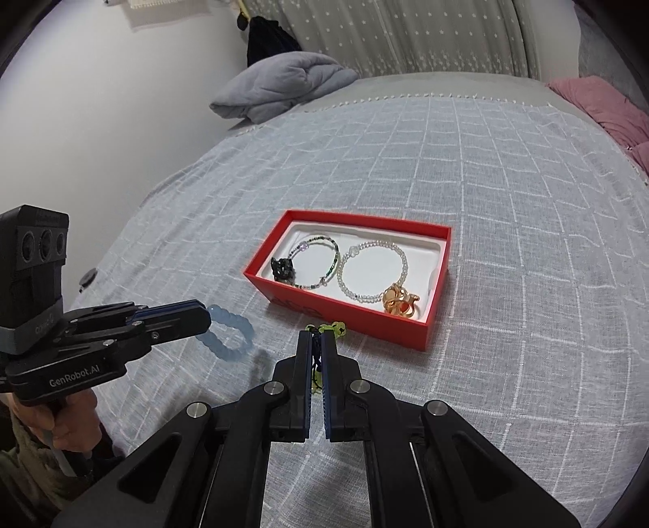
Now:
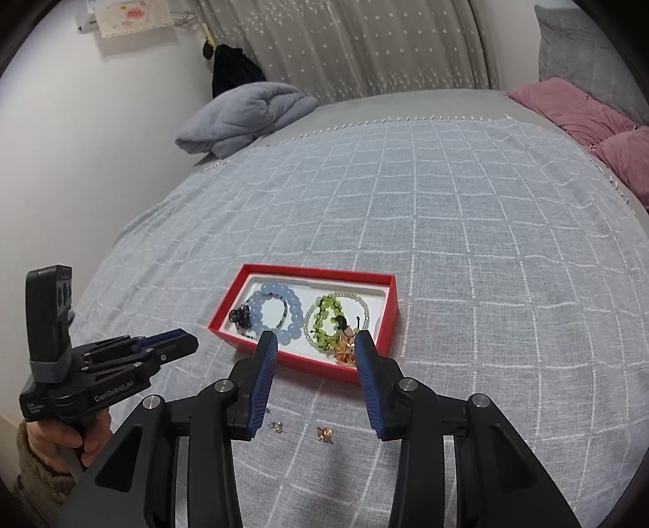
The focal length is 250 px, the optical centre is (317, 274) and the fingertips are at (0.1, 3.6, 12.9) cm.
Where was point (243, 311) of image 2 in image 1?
[282, 263]
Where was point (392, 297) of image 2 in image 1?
[447, 252]
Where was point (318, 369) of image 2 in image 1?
[365, 321]
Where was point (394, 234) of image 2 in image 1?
[442, 197]
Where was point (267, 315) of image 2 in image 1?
[310, 264]
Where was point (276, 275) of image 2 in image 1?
[321, 223]
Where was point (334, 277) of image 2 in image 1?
[386, 227]
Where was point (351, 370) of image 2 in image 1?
[402, 321]
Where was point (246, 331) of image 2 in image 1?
[284, 281]
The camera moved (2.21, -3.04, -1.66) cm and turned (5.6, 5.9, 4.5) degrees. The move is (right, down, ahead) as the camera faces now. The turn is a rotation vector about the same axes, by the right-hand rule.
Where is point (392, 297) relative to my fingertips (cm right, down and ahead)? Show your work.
In image 1: (447, 252)
Lens distortion: too large to triangulate
Depth by eye ~ 23.3 cm
Right of the camera ~ 7.3 cm
Down from the camera ~ 2.2 cm
Offset = (right, down, depth) - fingertips = (7.3, 2.2, 23.3) - (0.1, 3.6, 12.9) = (7.2, -1.4, 10.4) cm
Would closing now pinch that exact spot? no
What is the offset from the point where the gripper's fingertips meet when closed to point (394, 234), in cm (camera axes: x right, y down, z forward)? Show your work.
In image 1: (442, 197)
Lens distortion: too large to triangulate
Depth by eye ~ 34.5 cm
Right of the camera ~ 11.0 cm
Down from the camera ~ -5.7 cm
Offset = (right, down, depth) - fingertips = (11.0, -5.7, 34.5) - (0.1, 3.6, 12.9) = (10.9, -9.3, 21.6) cm
Would closing now pinch that exact spot? no
